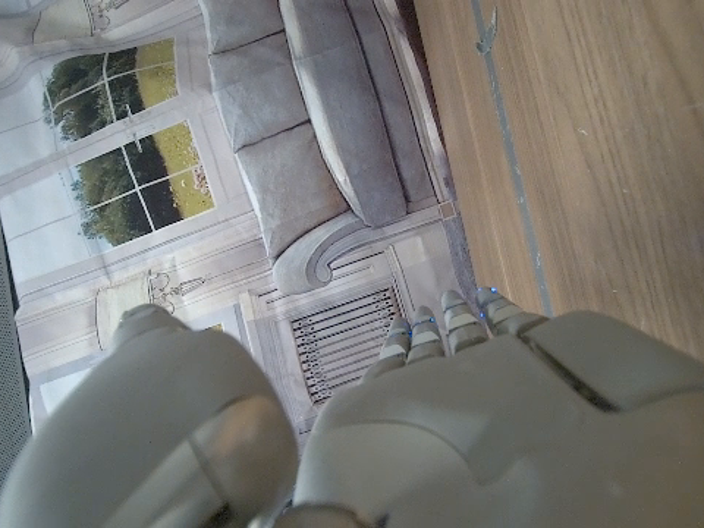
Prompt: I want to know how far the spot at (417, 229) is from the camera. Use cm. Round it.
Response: 54 centimetres

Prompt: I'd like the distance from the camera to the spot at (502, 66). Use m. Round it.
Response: 0.26 metres

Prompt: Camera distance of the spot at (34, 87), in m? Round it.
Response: 0.66 metres

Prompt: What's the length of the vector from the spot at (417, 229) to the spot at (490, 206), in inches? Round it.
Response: 7 inches

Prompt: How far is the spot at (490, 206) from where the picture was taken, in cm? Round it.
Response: 36 centimetres

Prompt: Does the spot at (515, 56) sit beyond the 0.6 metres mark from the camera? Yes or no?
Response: no

